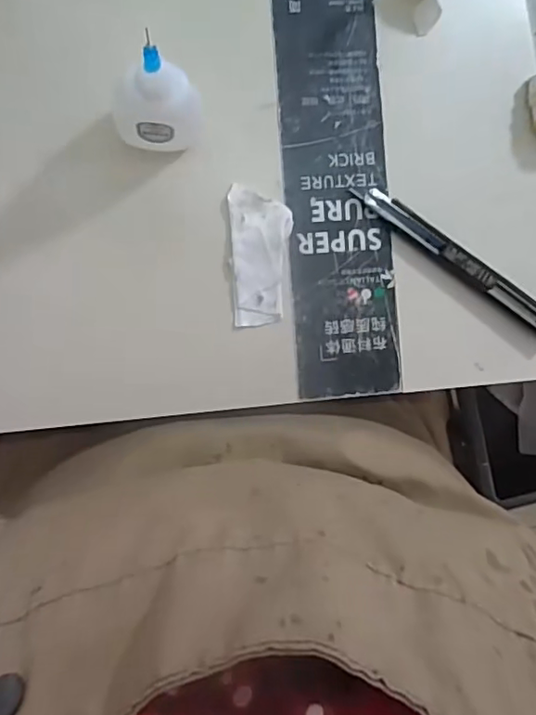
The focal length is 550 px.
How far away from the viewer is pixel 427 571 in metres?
0.204

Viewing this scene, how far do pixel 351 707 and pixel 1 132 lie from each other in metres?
0.290

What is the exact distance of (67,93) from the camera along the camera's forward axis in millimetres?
277

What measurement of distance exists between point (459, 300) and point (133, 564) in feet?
0.734

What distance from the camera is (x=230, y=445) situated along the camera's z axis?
29.4cm

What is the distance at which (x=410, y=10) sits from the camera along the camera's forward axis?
0.973 feet

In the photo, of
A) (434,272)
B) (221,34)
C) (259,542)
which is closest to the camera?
(259,542)

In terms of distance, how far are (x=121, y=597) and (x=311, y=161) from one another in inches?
9.01

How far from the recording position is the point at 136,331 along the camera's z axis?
0.333 m

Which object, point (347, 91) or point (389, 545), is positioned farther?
point (347, 91)

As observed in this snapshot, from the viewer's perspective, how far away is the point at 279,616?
0.168 m

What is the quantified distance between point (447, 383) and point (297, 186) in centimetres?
14.3

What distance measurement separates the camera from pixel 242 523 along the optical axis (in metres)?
0.207

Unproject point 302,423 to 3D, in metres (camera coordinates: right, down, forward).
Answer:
(0.018, 0.034, 0.316)

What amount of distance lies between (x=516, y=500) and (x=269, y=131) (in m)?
1.015

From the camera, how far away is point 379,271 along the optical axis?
31.7cm

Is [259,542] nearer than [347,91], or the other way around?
[259,542]

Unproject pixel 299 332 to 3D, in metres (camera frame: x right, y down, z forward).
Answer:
(0.017, -0.015, 0.314)

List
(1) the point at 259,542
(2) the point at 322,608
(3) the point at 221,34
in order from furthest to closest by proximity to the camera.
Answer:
(3) the point at 221,34, (1) the point at 259,542, (2) the point at 322,608

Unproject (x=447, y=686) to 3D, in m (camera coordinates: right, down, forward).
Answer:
(0.048, 0.088, 0.172)

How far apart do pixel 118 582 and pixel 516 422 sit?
1.137 metres

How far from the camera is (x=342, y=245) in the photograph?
0.310 metres

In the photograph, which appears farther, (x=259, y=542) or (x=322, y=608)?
(x=259, y=542)
